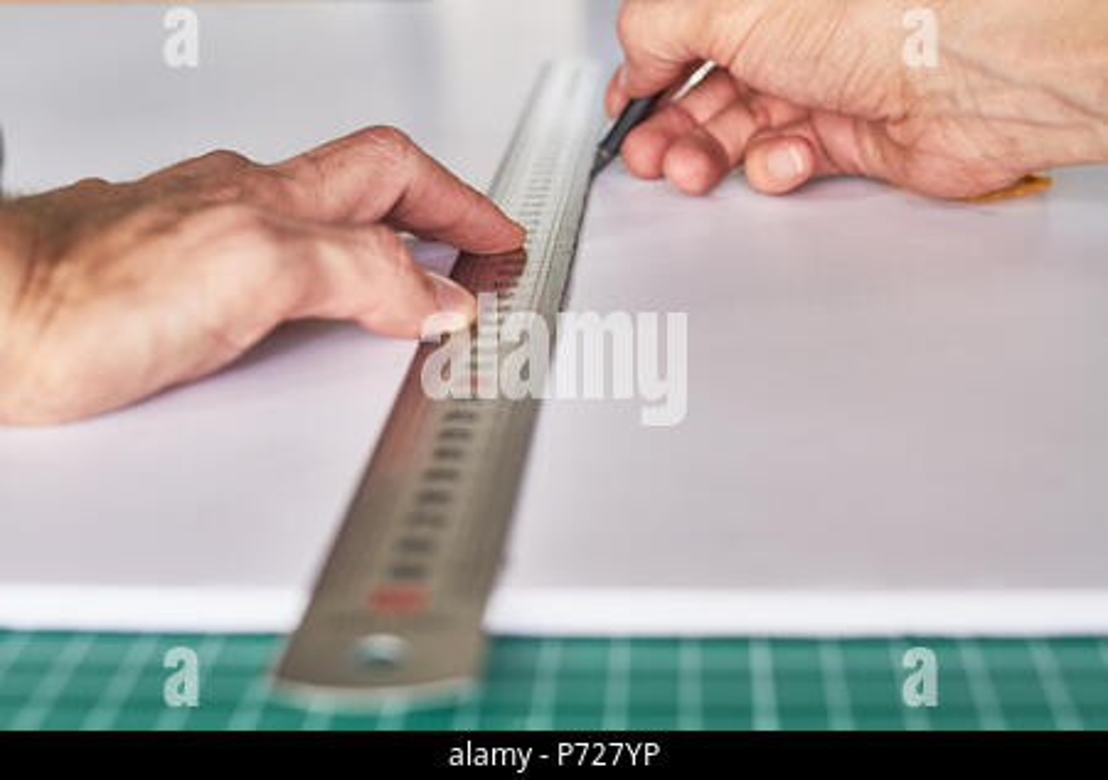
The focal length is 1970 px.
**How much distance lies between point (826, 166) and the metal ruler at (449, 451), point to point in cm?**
29.8

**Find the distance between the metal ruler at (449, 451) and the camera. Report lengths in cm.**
52.7

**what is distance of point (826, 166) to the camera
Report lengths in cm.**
77.2

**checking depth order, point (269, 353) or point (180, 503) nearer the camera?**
point (180, 503)

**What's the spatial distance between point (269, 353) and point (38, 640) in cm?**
14.2

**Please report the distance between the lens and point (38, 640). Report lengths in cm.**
48.5

